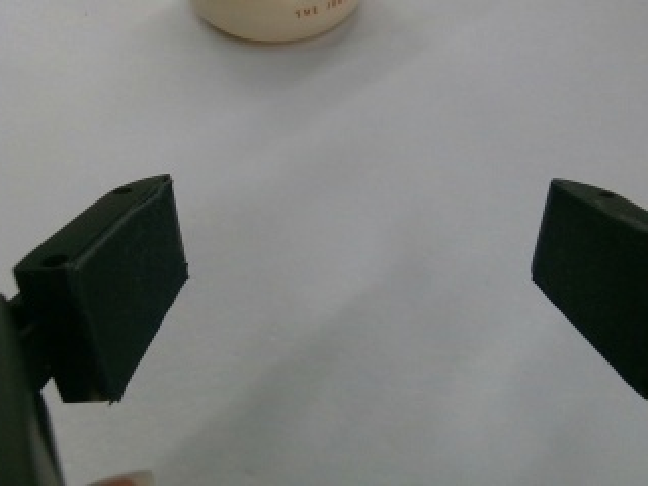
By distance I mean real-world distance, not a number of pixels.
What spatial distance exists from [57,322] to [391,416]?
106 mm

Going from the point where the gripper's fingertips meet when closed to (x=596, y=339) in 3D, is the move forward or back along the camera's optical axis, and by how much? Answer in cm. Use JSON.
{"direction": "back", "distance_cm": 2.6}

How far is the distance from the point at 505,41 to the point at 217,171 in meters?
0.179

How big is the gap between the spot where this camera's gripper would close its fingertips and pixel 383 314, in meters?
0.062

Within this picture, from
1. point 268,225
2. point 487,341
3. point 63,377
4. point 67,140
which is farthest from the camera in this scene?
point 67,140

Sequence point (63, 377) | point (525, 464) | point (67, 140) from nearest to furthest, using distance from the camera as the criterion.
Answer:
point (63, 377) < point (525, 464) < point (67, 140)

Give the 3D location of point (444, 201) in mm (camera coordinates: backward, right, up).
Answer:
(-187, 52, 18)

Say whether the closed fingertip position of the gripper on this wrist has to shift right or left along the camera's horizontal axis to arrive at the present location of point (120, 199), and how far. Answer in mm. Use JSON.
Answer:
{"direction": "left", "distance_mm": 47}

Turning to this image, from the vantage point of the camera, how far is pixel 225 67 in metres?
0.234

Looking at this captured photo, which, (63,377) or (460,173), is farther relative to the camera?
(460,173)

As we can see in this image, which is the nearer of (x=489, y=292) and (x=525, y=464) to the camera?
(x=525, y=464)

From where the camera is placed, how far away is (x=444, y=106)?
0.219 m

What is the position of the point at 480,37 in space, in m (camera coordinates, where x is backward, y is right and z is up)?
(-0.248, 0.090, 0.118)

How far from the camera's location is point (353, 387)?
14.6 cm

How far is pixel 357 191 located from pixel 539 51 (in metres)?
0.146

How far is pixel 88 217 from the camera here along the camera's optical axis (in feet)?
0.260

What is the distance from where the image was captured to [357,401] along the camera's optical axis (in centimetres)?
14.4

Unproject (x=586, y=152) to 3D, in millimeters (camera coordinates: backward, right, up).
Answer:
(-202, 123, 42)

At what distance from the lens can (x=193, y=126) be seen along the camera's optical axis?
8.32 inches

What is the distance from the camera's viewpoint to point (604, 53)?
0.793 feet

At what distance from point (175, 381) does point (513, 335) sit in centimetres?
11.8

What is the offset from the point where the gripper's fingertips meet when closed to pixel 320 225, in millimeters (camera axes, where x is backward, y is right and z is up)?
(-73, -8, 3)

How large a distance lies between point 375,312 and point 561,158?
0.119 meters

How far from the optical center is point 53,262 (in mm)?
68

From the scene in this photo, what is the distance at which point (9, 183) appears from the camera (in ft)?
0.634

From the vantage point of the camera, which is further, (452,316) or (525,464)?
(452,316)

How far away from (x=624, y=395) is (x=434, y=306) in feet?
0.224
